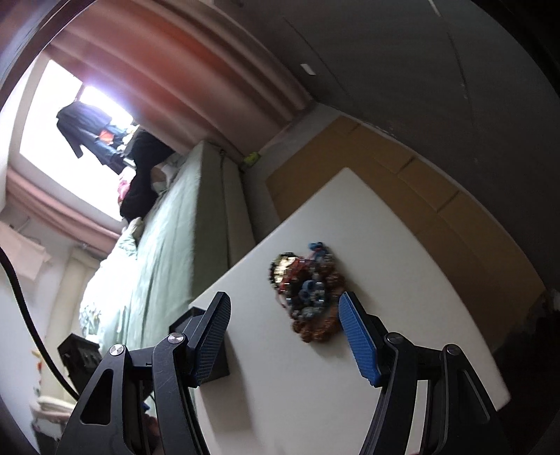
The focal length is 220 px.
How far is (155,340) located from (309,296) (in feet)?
1.799

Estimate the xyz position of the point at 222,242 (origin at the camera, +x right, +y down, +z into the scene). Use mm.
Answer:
(-218, 4, 764)

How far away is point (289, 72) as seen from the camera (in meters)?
1.202

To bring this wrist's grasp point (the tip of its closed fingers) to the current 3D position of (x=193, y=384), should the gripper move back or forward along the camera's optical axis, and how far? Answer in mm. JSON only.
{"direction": "back", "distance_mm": 67}

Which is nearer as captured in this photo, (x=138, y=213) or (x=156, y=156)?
(x=156, y=156)

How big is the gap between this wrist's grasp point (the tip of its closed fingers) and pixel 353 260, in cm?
13.7

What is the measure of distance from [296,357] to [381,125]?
3.310 feet

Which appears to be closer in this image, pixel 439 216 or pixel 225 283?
pixel 225 283

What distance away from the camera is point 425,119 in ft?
1.567

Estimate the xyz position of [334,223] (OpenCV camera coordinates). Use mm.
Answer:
(69, -24, 280)

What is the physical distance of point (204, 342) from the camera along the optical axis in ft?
0.257

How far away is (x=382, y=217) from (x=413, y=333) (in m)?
0.134

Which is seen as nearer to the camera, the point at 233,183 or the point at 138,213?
the point at 233,183

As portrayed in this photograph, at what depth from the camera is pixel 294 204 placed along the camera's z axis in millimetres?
1081

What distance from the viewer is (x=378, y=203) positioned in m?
0.243

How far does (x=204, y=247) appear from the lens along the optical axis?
666 millimetres

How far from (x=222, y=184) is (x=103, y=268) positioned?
1.132 m

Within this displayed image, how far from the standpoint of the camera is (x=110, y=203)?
5.679 feet

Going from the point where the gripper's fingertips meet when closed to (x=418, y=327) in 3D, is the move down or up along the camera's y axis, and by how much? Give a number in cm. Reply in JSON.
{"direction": "down", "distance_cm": 4.3}

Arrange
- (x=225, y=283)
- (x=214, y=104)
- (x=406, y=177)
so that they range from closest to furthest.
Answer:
(x=225, y=283) < (x=406, y=177) < (x=214, y=104)

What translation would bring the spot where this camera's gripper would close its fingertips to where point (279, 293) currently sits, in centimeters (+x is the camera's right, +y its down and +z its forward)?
(-0.6, 3.5, 16.4)

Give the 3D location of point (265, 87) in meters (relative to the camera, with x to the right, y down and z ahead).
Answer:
(-0.120, -1.078, 1.231)

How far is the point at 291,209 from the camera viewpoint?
3.536 feet

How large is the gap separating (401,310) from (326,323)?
80mm

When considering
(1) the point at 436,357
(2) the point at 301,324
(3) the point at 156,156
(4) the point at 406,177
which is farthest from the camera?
(3) the point at 156,156

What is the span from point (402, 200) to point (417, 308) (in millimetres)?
630

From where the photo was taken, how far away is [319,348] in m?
0.220
